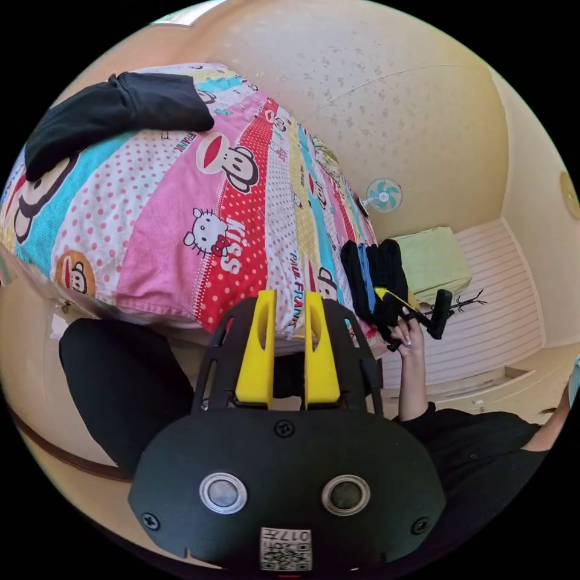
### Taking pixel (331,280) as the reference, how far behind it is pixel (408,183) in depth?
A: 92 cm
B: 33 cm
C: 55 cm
A

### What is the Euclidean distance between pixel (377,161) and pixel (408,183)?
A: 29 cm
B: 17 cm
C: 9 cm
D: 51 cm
D

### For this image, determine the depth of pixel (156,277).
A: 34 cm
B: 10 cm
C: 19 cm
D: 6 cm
C

